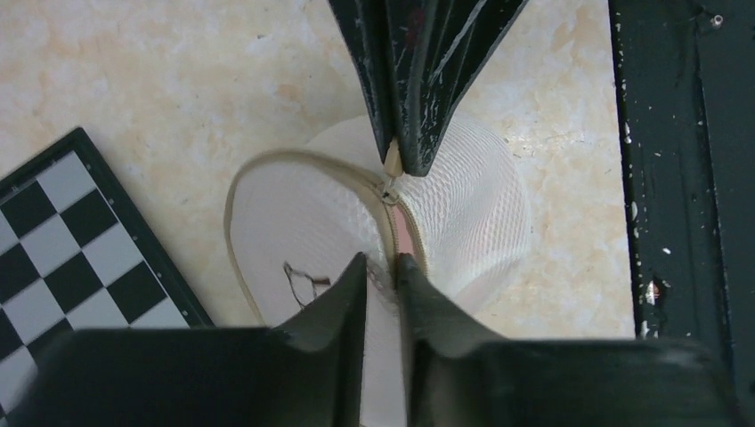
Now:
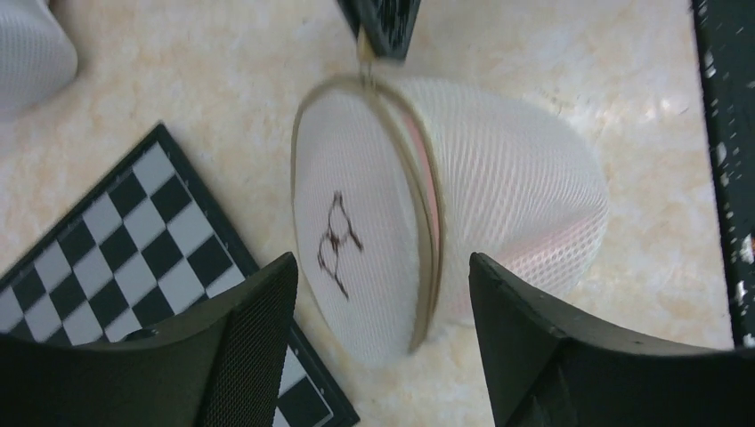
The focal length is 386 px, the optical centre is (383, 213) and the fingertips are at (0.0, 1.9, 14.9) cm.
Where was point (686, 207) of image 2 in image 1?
[607, 255]
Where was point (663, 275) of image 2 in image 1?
[587, 314]
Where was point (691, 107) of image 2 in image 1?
[613, 168]
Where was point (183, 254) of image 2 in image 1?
[103, 285]
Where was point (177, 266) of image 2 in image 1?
[93, 297]
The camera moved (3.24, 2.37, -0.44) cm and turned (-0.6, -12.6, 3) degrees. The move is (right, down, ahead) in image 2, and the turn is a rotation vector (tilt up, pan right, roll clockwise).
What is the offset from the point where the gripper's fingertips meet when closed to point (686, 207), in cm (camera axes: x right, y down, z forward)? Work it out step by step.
Same point in image 1: (607, 255)
Lens distortion: small
With the camera's turn undone = (607, 255) rotated by (0.6, 12.6, -3) degrees = (741, 242)
Parallax in x = 741 - 686 = 55 px
Pixels from centre = 741 - 383 = 358 px
Depth = (focal length * move right - pixels from centre * move ahead) / parallax = (386 * 3.24 - 358 * (-0.44)) / 55 = (1250.64 - (-157.52)) / 55 = 1408.16 / 55 = 25.6 cm
Right of the camera ~ 20.4 cm
Down from the camera ~ -0.4 cm
Offset = (right, down, depth) - fingertips = (20.4, -0.4, 25.6) - (0.0, 1.9, 14.9) = (20.4, -2.3, 10.7) cm
Is that point where the fingertips would close? no
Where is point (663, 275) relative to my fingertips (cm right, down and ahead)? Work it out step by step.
Same point in image 1: (587, 314)
Lens distortion: small
With the camera's turn undone = (587, 314) rotated by (0.6, 12.6, -3) degrees = (717, 311)
Parallax in x = 717 - 663 = 54 px
Pixels from centre = 717 - 383 = 334 px
Depth = (focal length * move right - pixels from centre * move ahead) / parallax = (386 * 3.24 - 334 * (-0.44)) / 54 = (1250.64 - (-146.96)) / 54 = 1397.6 / 54 = 25.9 cm
Right of the camera ~ 19.1 cm
Down from the camera ~ 4.2 cm
Offset = (right, down, depth) - fingertips = (19.1, 4.2, 25.9) - (0.0, 1.9, 14.9) = (19.1, 2.3, 11.0) cm
Is that point where the fingertips would close? no
